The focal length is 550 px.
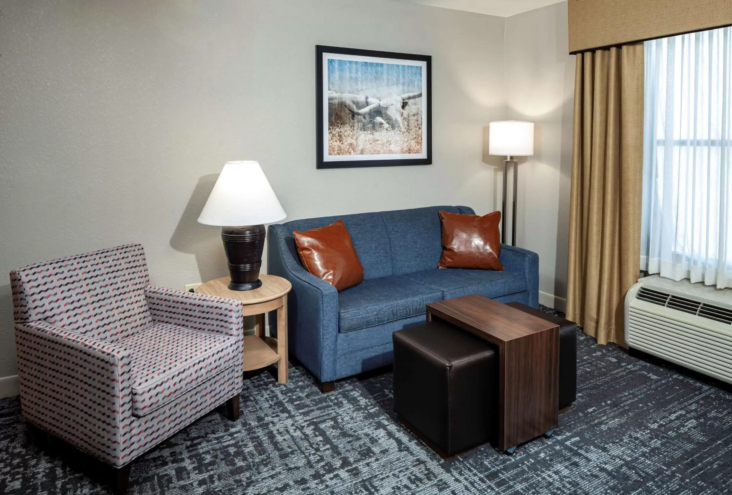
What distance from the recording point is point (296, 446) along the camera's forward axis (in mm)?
2512

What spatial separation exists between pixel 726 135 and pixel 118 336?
344 centimetres

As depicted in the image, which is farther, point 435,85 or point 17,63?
point 435,85

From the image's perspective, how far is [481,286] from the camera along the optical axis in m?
3.53

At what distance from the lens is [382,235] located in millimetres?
3805

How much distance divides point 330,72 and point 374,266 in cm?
136

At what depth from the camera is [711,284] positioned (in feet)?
10.8

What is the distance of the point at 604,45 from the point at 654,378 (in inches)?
82.3

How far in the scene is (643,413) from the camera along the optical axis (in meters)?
2.74

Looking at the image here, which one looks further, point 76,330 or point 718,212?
point 718,212

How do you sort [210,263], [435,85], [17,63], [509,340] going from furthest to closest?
1. [435,85]
2. [210,263]
3. [17,63]
4. [509,340]

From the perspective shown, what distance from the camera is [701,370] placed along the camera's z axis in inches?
120

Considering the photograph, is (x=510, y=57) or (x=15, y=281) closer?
(x=15, y=281)

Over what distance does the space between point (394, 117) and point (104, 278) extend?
2326 millimetres

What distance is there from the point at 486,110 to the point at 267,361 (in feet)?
9.20

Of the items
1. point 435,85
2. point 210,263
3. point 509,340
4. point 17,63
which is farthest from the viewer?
point 435,85

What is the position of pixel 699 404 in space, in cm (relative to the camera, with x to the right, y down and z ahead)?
(173, 81, 284)

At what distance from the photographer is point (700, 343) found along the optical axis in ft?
9.95

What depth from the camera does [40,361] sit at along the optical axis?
235 cm

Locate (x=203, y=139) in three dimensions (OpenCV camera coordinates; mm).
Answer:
(-1014, -671, 3418)

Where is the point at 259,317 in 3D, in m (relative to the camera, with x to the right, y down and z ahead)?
(-0.68, 0.44, 3.50)

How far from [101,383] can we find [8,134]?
161cm

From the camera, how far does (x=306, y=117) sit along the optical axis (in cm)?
374
